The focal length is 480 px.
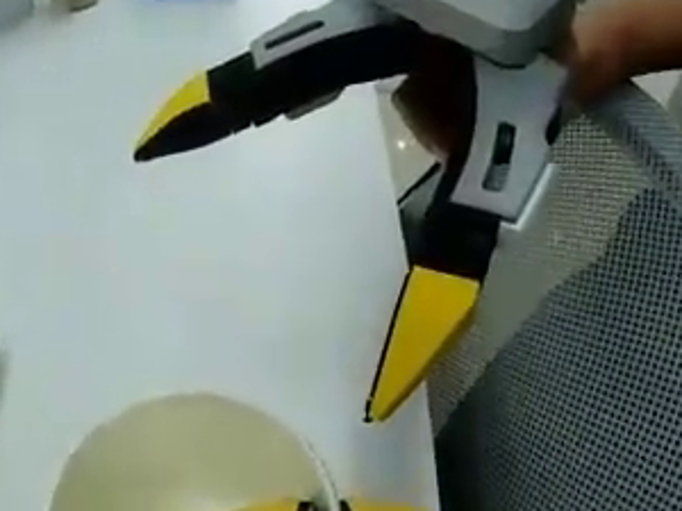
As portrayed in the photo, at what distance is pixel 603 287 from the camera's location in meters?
0.24

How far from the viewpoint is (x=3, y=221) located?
0.30m

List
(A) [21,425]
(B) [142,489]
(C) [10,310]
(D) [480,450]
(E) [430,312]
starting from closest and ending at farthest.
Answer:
(B) [142,489], (E) [430,312], (A) [21,425], (C) [10,310], (D) [480,450]

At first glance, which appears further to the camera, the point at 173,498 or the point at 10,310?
the point at 10,310

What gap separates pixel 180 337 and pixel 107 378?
1.91 inches

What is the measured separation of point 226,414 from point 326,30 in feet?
0.53

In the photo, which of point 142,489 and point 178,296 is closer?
point 142,489

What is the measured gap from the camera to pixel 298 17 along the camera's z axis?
0.20 m

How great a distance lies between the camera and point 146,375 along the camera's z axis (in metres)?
0.24

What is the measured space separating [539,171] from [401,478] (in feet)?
0.53

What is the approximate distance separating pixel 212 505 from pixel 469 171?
12.7 cm

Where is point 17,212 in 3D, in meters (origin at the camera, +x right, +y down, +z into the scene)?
(-0.248, -0.036, 0.308)

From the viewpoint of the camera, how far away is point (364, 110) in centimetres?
44.4

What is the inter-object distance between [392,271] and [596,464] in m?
0.17

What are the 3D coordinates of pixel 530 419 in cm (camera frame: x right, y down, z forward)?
(11.5, 9.7, 26.2)

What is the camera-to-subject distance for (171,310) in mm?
272

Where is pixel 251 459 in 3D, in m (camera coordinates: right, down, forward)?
(-0.023, 0.053, 0.115)

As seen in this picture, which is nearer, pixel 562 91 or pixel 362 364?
pixel 562 91

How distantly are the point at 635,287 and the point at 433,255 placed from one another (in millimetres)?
150

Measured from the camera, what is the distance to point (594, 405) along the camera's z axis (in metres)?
0.22

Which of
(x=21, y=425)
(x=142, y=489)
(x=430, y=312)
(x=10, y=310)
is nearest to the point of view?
(x=142, y=489)

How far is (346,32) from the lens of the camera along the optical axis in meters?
0.19

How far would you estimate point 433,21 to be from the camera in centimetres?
16.0
